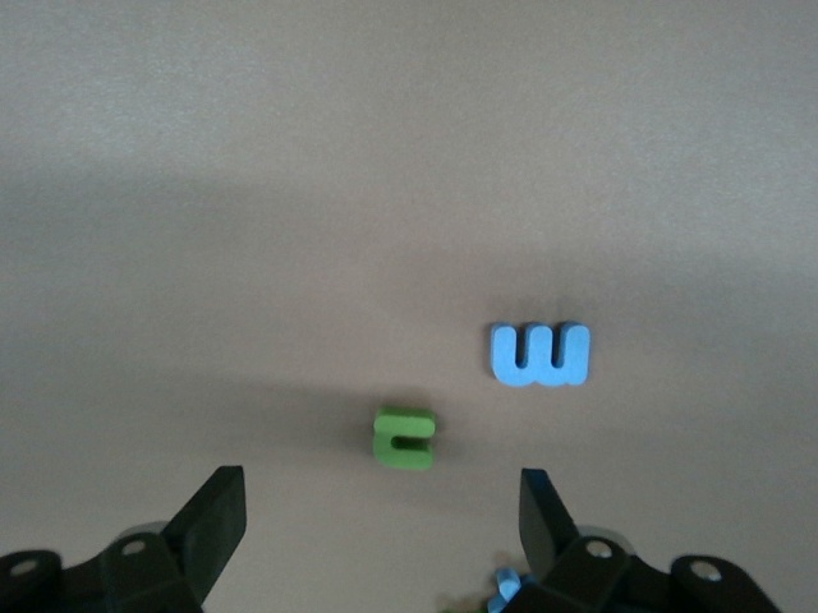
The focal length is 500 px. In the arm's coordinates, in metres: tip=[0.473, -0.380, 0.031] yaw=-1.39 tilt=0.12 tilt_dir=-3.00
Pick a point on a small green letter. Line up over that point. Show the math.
Small green letter: pixel (404, 437)
Spot straight below the gripper: (387, 450)
Offset right in the picture ≈ 0.006 m
Offset up in the picture ≈ 0.002 m
Picture right, in the arm's axes = (cos(yaw), sin(yaw)) = (cos(-1.39), sin(-1.39)) = (0.180, -0.984)
Picture up, in the arm's axes = (-sin(yaw), cos(yaw)) = (0.984, 0.180)
Move = offset right × picture right + offset up × picture up = 0.006 × (0.180, -0.984) + 0.002 × (0.984, 0.180) = (0.003, -0.006) m
Goal = tip + move = (0.473, -0.380) + (0.003, -0.006) = (0.476, -0.386) m
Length of the move = √(0.003² + (-0.006)²) = 0.007 m
Already lined up (within 0.02 m)? 0.007 < 0.02, so yes
